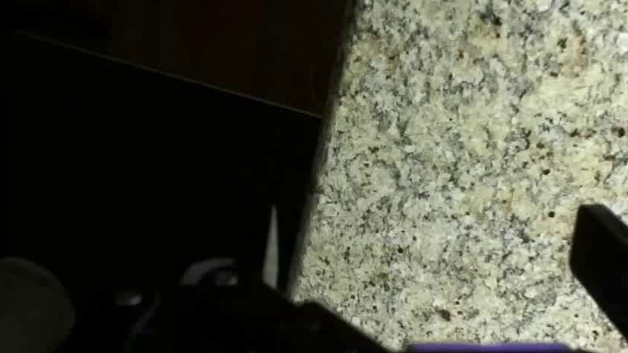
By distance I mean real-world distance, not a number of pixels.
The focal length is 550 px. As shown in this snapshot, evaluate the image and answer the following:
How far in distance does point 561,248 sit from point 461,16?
184 mm

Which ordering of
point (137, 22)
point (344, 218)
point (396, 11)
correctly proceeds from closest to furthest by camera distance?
1. point (396, 11)
2. point (344, 218)
3. point (137, 22)

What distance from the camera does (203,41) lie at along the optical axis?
1.33m

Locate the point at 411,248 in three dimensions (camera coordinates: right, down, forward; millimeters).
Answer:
(77, 57, 431)

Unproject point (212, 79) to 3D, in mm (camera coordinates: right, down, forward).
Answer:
(-248, -239, 1356)

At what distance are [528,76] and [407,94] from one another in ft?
0.27

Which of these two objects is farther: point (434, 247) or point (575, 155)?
point (434, 247)

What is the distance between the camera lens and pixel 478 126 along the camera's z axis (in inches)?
15.01

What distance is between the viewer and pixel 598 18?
1.104 ft

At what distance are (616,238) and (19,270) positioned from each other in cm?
182.5

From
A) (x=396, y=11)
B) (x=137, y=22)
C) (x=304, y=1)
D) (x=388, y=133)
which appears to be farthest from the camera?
(x=137, y=22)

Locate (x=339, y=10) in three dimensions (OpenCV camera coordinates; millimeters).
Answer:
(57, -371, 1225)

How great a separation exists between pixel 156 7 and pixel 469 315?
1.15 metres

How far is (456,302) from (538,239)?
0.08 metres

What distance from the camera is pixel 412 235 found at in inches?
16.80

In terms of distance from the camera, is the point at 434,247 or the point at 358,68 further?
the point at 434,247

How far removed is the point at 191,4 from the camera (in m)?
1.30

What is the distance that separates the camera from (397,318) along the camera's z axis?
1.505 feet

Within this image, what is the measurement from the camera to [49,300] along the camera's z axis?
1659 mm

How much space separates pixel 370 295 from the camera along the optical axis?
0.46 m

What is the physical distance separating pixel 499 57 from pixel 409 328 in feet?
0.77

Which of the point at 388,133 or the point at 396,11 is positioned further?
the point at 388,133

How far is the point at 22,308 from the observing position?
1.57m
